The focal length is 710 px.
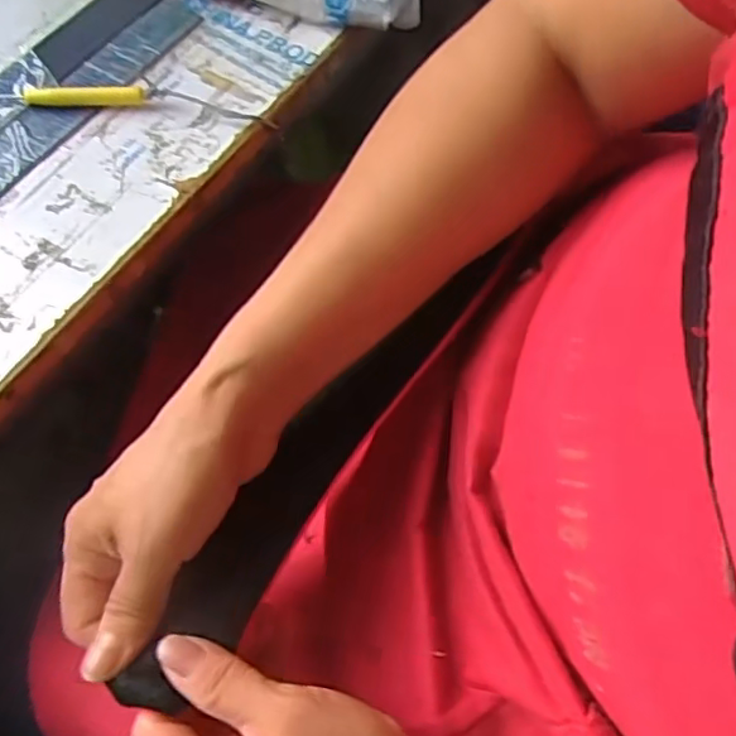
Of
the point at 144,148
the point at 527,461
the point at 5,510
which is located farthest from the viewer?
the point at 5,510

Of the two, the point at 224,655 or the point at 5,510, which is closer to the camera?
the point at 224,655

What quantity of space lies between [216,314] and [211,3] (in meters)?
0.434

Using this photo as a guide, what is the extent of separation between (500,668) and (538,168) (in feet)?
0.724

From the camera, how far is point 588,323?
283mm

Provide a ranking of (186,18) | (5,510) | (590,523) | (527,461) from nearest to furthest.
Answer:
(590,523) → (527,461) → (186,18) → (5,510)

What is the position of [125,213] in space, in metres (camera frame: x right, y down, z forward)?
(-0.143, -0.091, 0.416)

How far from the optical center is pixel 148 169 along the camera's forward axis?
42.9cm

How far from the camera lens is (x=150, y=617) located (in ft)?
0.934

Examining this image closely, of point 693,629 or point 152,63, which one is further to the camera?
point 152,63

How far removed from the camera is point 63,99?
44.1cm

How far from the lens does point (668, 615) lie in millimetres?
234

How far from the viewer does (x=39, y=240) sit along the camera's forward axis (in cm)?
40.4

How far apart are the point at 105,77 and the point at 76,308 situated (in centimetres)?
17.5

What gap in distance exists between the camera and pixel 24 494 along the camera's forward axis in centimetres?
82.6

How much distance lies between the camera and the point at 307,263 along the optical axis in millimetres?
302

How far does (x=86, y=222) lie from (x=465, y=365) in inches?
9.34

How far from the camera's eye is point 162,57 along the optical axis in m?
0.472

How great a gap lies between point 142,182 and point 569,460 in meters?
0.302

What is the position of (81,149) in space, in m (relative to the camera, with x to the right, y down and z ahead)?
(-0.176, -0.134, 0.435)

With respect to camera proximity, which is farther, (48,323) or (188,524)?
(48,323)

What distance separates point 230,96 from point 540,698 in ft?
1.278

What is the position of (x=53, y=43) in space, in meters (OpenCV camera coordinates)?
(-0.208, -0.215, 0.468)
